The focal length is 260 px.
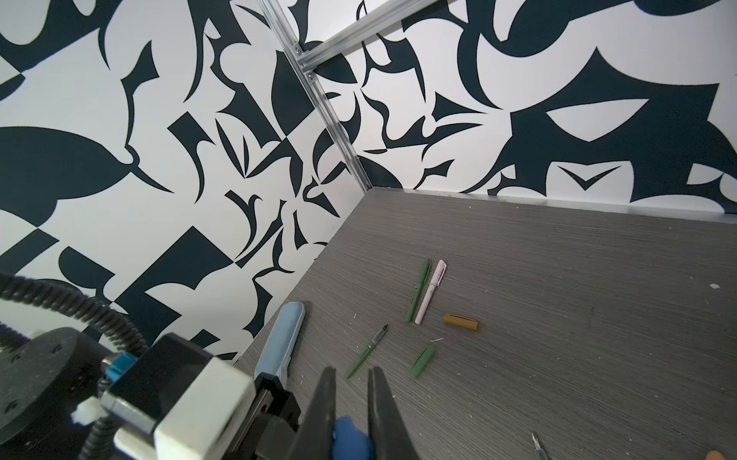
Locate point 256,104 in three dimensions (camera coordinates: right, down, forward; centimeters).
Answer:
(-24.4, -31.0, 66.3)

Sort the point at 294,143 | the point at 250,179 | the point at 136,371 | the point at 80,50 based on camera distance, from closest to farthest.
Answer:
the point at 136,371 < the point at 80,50 < the point at 250,179 < the point at 294,143

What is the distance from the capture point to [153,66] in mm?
521

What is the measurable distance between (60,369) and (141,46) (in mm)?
607

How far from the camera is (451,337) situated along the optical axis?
1.465ft

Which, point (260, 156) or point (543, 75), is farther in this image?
point (260, 156)

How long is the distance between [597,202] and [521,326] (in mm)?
292

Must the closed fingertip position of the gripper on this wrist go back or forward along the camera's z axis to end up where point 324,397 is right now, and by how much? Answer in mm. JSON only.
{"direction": "back", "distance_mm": 19}

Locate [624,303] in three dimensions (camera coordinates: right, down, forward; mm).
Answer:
(384, 93, 363)

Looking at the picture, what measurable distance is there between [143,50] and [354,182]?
60.6 centimetres

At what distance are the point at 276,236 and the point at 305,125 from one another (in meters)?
0.319

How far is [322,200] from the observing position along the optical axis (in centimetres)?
84.2

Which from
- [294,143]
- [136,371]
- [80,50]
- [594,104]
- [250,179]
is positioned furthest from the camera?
[294,143]

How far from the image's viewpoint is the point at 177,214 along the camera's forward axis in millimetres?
591

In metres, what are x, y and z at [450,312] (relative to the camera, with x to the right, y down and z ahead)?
(0.181, 0.138, 0.476)

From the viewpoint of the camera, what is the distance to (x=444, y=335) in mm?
455

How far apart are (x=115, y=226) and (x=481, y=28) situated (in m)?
0.760

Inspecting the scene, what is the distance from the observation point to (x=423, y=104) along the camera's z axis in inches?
22.84

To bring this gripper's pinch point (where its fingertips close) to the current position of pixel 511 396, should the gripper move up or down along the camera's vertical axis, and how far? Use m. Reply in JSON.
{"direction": "down", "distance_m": 0.163}

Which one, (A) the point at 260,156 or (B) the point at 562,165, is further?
(A) the point at 260,156

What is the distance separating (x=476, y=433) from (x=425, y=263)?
0.288 meters

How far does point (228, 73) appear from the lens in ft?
1.998

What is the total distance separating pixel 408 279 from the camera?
570 mm

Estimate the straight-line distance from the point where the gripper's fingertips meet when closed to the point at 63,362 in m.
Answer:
0.163

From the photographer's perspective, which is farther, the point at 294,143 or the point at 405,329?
the point at 294,143

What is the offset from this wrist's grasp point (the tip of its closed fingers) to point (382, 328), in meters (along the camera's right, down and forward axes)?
(0.063, 0.131, 0.428)

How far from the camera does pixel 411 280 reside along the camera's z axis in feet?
1.850
